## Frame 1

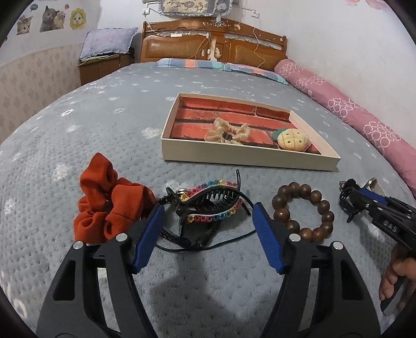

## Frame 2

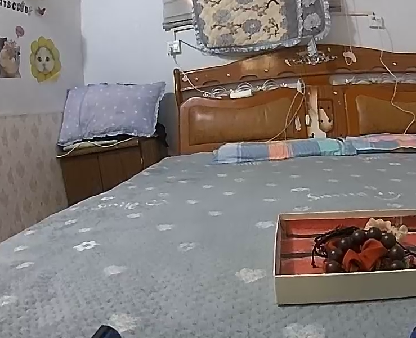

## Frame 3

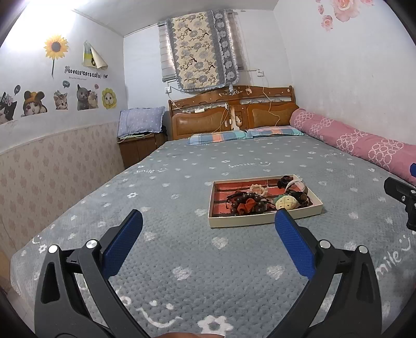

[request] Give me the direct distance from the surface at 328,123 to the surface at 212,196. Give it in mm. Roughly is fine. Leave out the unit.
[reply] 1388
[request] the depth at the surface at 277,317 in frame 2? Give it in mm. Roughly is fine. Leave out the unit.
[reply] 321
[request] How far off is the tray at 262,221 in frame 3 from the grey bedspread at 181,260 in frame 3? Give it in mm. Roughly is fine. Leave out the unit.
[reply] 226
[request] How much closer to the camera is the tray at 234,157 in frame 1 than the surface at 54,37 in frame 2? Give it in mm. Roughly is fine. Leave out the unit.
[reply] 1872
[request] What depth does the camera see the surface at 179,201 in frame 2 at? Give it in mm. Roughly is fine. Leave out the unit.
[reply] 930
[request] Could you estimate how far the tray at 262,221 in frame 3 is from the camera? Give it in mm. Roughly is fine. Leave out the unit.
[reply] 388
